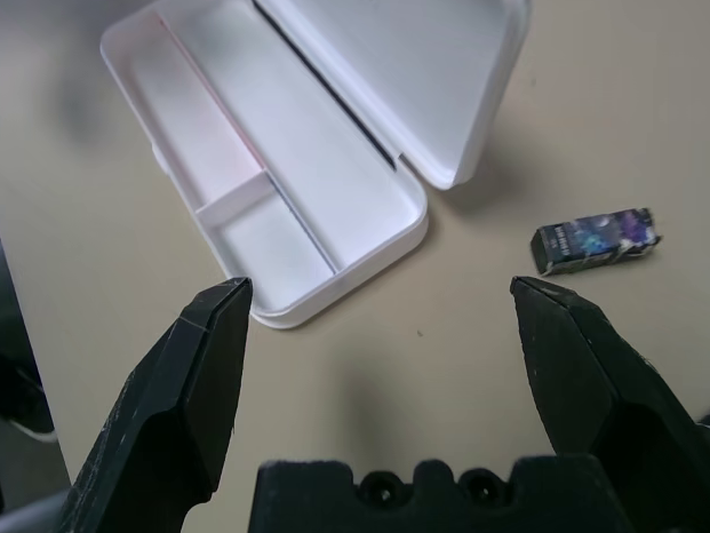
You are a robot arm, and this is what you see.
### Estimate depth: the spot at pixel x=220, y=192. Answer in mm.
208

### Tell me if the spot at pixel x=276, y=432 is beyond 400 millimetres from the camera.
no

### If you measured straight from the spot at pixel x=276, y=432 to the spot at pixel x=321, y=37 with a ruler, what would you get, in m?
0.176

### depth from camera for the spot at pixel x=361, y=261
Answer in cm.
17.6

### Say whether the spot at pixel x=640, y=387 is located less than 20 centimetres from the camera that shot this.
yes

